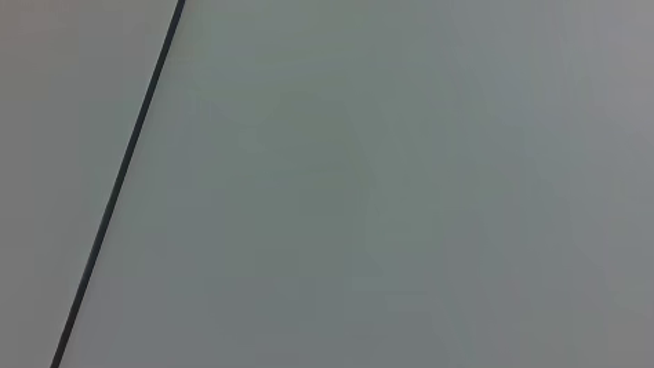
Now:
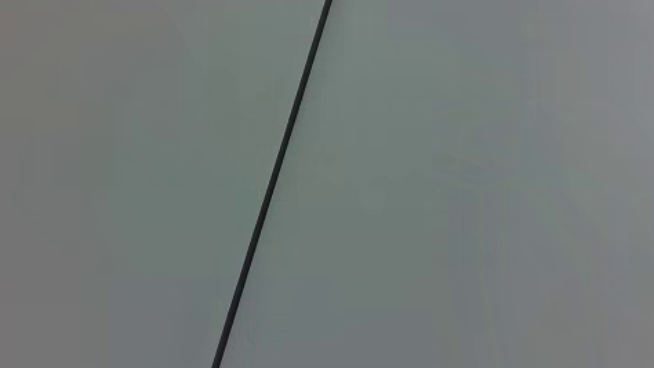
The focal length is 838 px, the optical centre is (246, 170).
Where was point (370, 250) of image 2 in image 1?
[243, 170]
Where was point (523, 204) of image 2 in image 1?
[395, 126]
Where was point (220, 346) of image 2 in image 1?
[86, 265]
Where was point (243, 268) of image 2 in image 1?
[113, 187]
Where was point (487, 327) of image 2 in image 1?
[354, 245]
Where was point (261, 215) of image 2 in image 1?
[133, 134]
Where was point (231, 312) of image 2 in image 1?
[99, 231]
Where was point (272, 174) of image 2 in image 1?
[146, 92]
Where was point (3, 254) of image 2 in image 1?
out of view
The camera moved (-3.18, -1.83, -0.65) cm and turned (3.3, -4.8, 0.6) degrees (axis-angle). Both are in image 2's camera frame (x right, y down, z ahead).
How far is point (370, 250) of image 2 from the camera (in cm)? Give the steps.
Same point in image 1: (243, 170)
Lens distortion: small
Corrected for the turn = (243, 170) rotated by (-3.3, 4.8, -0.6) degrees = (314, 218)
Parallax in x = 314 - 370 = -56 px
Pixels from centre = 314 - 246 = 68 px
Depth = (focal length · move right - pixels from centre · move ahead) / parallax = (838 · (-3.18) - 68 · (-0.65)) / (-56) = (-2664.84 - (-44.2)) / (-56) = -2620.64 / (-56) = 46.8 cm
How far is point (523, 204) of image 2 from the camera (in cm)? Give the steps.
Same point in image 1: (395, 126)
Lens distortion: small
Corrected for the turn = (395, 126) rotated by (-3.3, 4.8, -0.6) degrees = (468, 172)
Parallax in x = 468 - 523 = -55 px
Pixels from centre = 468 - 246 = 222 px
Depth = (focal length · move right - pixels from centre · move ahead) / parallax = (838 · (-3.18) - 222 · (-0.65)) / (-55) = (-2664.84 - (-144.3)) / (-55) = -2520.54 / (-55) = 45.8 cm
